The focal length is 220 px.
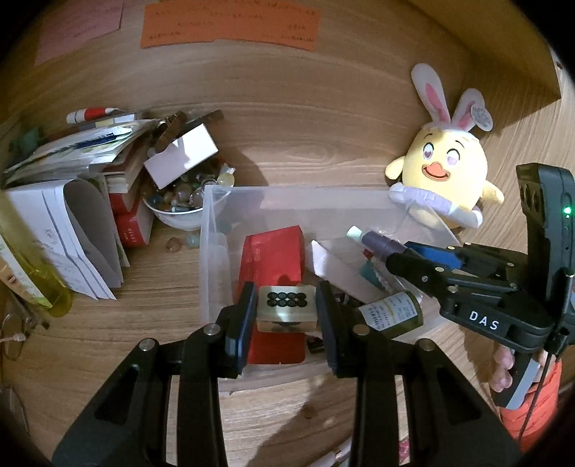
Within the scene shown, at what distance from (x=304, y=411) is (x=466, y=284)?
0.149 meters

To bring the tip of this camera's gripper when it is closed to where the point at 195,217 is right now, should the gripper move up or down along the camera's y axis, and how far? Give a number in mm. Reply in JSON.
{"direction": "up", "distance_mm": 49}

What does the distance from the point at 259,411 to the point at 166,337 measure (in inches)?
3.95

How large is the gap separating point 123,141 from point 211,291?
0.128 metres

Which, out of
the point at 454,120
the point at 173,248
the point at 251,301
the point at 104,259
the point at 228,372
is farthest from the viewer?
the point at 454,120

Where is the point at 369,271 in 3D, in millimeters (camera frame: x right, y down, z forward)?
(87, 41, 219)

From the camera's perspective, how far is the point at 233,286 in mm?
203

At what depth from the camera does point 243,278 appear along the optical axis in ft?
0.606

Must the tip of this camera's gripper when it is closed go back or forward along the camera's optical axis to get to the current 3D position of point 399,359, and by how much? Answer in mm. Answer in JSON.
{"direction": "back", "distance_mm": 69}

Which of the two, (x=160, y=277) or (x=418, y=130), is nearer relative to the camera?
(x=160, y=277)

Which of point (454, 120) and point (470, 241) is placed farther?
point (470, 241)

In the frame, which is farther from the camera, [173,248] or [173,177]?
[173,248]

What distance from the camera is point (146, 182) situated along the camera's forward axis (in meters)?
0.199

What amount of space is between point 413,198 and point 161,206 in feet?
1.058

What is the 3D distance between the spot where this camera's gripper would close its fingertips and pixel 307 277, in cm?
9.4

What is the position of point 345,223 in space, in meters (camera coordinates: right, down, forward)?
(0.071, -0.010, 0.259)

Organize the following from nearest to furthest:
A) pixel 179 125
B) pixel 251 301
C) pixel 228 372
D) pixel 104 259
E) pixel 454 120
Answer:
pixel 228 372 → pixel 251 301 → pixel 104 259 → pixel 179 125 → pixel 454 120

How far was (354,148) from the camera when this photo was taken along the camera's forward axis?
1.078 feet

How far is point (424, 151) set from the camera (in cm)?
28.4

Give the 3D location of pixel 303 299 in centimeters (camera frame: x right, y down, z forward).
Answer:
(0.9, 3.6, 11.5)

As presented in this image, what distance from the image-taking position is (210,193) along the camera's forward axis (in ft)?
0.590

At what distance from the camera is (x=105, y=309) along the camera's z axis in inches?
6.07

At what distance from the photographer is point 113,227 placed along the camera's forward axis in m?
0.164

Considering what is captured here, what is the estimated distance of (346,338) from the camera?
0.072 meters

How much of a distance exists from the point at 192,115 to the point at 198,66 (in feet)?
0.210

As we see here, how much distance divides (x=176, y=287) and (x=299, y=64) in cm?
29.1

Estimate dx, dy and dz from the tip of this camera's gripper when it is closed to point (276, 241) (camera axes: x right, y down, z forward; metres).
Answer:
(-0.010, -0.026, 0.071)
